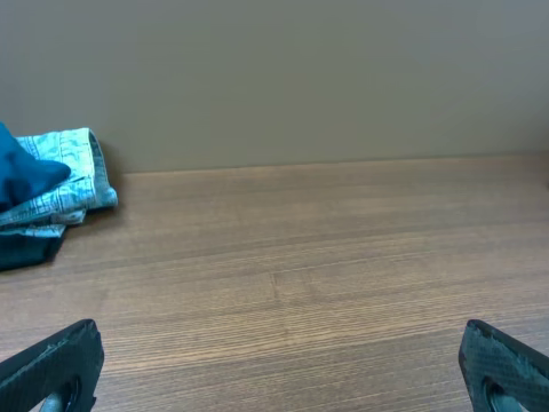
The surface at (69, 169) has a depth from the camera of 44 cm.
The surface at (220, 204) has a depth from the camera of 51 cm.
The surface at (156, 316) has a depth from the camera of 33 cm.
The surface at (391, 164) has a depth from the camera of 65 cm.
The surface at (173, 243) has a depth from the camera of 43 cm.
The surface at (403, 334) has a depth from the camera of 32 cm.
